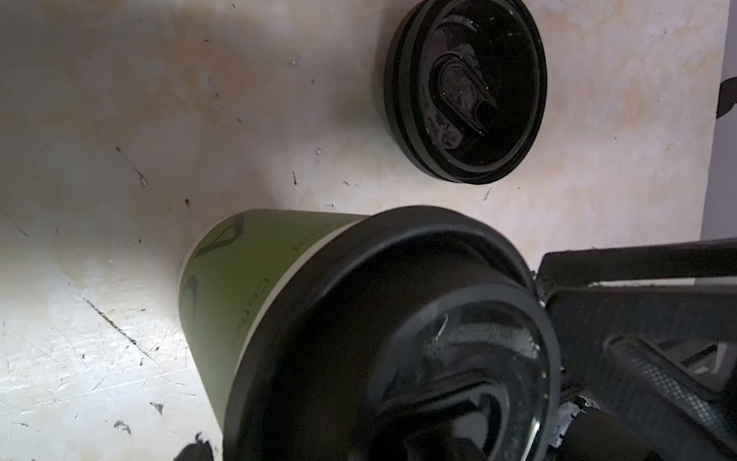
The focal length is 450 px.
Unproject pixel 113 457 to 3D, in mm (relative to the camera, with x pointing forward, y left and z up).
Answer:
(175, 105, -86)

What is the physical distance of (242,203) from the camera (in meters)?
0.193

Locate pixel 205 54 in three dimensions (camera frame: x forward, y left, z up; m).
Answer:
(0.174, 0.066, 0.067)

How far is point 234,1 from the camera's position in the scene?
17.8 centimetres

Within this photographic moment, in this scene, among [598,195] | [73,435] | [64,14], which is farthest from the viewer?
[598,195]

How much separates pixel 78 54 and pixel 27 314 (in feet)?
0.291

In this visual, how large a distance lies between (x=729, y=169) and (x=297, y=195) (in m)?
0.569

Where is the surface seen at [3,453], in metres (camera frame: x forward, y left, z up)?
(0.151, 0.132, -0.075)

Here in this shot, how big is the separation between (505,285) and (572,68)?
284 mm

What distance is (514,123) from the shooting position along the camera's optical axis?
24.9 centimetres

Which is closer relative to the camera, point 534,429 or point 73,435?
point 534,429

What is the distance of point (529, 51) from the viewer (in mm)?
241

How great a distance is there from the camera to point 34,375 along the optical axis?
153 millimetres

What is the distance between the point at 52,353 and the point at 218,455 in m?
0.086

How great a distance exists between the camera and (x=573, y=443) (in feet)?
1.135

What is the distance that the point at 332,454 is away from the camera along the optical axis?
8.2cm

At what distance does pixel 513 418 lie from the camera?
11.2 cm

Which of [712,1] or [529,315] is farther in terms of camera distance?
[712,1]

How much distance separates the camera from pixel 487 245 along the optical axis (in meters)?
0.111

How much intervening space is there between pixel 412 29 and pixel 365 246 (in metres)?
0.144

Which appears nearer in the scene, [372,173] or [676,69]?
[372,173]

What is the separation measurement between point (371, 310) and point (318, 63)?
5.84 inches

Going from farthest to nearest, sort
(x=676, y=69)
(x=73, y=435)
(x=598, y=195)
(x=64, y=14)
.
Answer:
(x=676, y=69), (x=598, y=195), (x=73, y=435), (x=64, y=14)
